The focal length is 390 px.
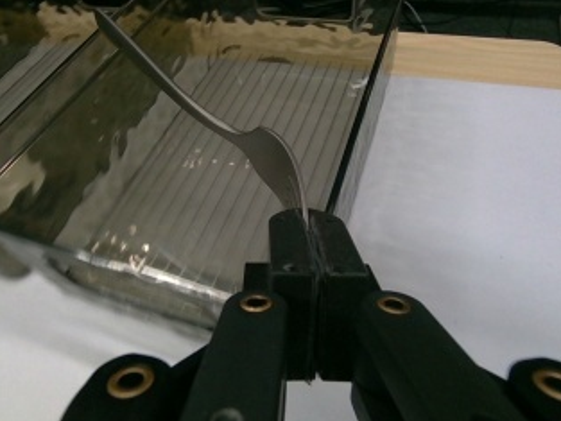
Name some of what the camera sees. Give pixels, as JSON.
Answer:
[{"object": "metal fork", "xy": [224, 131]}]

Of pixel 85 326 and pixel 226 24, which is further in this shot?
pixel 226 24

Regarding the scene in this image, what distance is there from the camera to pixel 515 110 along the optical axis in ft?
0.887

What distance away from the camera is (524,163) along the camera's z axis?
243 mm

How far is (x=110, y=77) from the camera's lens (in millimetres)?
239

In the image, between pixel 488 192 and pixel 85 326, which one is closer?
pixel 85 326

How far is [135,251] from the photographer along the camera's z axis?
0.234m

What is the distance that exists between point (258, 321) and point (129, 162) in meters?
0.231

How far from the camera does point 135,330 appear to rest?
8.02 inches

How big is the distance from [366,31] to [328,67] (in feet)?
0.125

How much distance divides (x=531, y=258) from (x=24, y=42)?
1.565 ft

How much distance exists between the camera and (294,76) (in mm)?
317

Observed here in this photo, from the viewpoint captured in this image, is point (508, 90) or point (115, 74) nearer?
point (115, 74)

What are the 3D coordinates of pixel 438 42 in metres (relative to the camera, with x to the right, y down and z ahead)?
(0.145, -0.156, 0.365)

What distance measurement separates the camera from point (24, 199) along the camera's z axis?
0.206m

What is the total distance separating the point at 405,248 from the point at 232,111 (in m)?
0.166

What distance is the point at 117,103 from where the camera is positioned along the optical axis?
0.248 metres

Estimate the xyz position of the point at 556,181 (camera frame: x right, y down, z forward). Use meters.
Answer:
(0.161, -0.017, 0.234)
